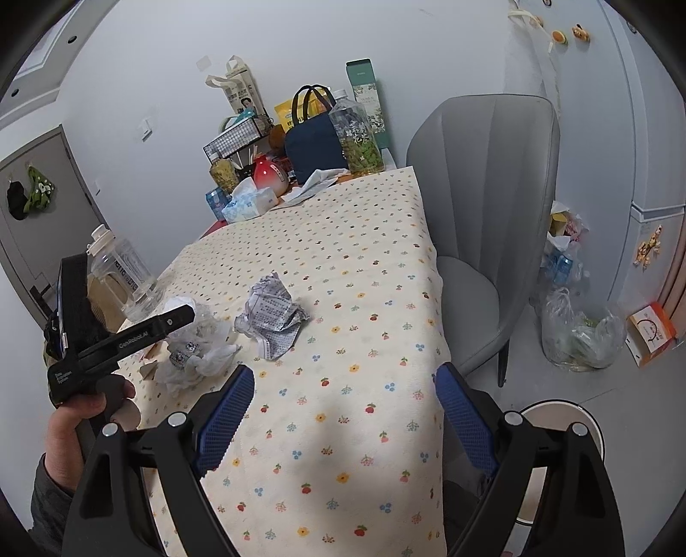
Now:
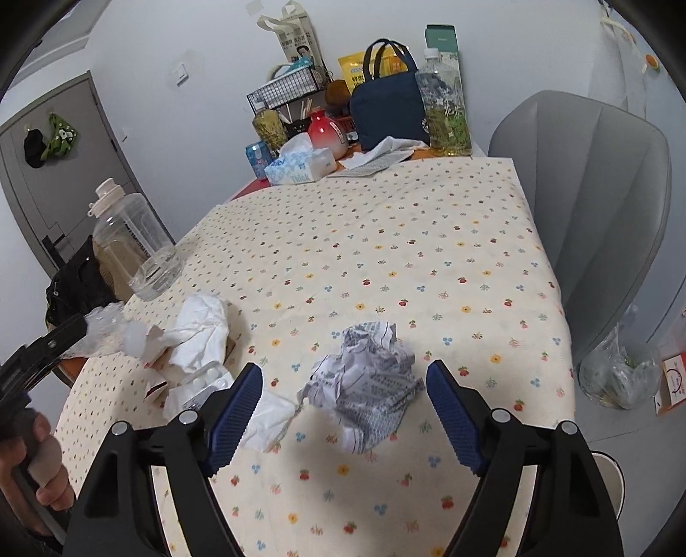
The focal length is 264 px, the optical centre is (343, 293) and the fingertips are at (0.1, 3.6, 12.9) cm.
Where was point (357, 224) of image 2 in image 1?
[285, 239]
